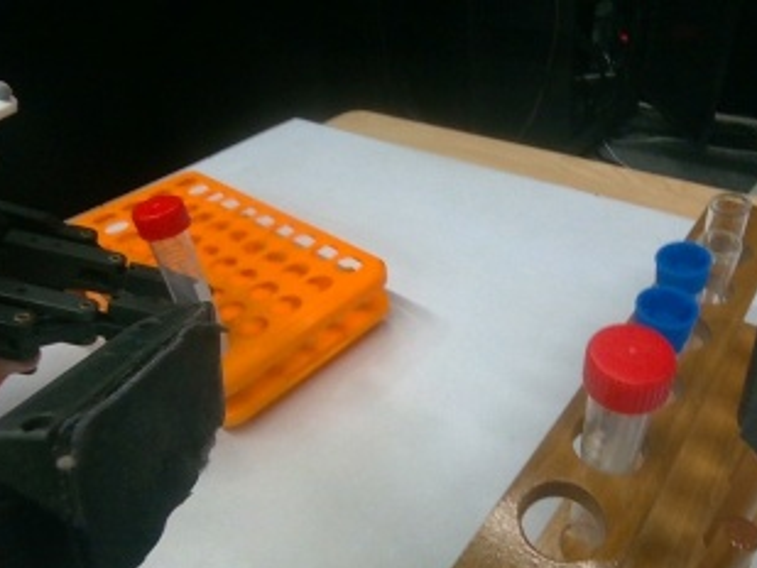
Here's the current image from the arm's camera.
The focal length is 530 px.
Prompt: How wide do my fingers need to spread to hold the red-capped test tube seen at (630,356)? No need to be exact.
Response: 17 millimetres

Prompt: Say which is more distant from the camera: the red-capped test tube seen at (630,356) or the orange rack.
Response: The orange rack

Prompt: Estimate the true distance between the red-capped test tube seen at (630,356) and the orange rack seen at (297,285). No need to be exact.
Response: 217 millimetres

